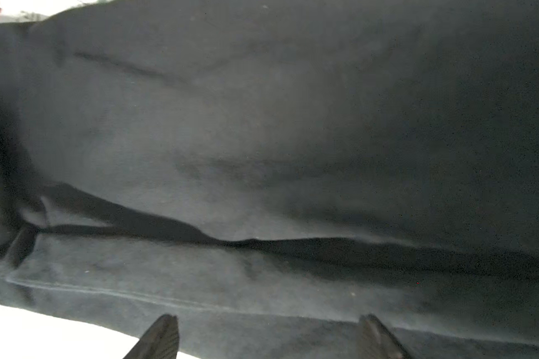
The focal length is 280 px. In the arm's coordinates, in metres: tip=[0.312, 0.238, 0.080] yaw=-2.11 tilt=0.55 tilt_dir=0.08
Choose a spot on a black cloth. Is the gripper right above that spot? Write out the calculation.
Black cloth: at (375, 122)
Spot straight below the gripper: (296, 280)
Offset right in the picture ~ 0.036 m
Offset up in the picture ~ 0.073 m
Picture right, in the arm's axes = (cos(yaw), sin(yaw)) = (cos(-2.11), sin(-2.11)) = (-0.513, -0.858)
Picture up, in the arm's axes = (-sin(yaw), cos(yaw)) = (0.858, -0.513)
Move = offset right * picture right + offset up * picture up = 0.036 * (-0.513, -0.858) + 0.073 * (0.858, -0.513) = (0.044, -0.068) m
Goal = tip + move = (0.312, 0.238) + (0.044, -0.068) = (0.356, 0.170) m
Length of the move = sqrt(0.044**2 + (-0.068)**2) = 0.081 m
Lined up (within 0.02 m)? 0.081 >= 0.02, so no
